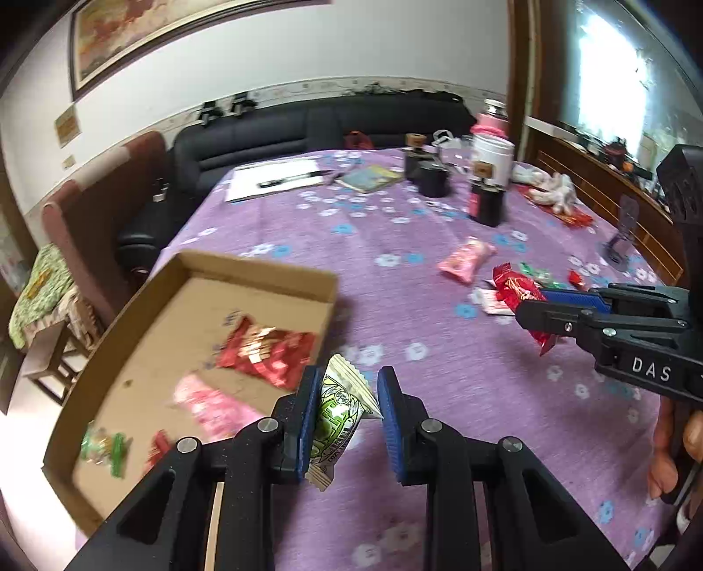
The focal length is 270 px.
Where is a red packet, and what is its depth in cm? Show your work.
Location: (264, 351)
Edges: (256, 377), (273, 326)
Size in the image = √((273 - 256)² + (377 - 326)²) = 54 px
Actual size ≈ 4.3 cm
Depth = focal length · actual size / size in the image = 270 · 4.3 / 54 = 21.5 cm
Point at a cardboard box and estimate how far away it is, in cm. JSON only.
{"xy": [259, 268], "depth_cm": 25.8}
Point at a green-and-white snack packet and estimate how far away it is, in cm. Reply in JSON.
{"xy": [338, 412], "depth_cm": 9.8}
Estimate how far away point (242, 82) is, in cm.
110.4
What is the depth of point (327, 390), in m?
0.106
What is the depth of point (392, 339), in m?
0.235
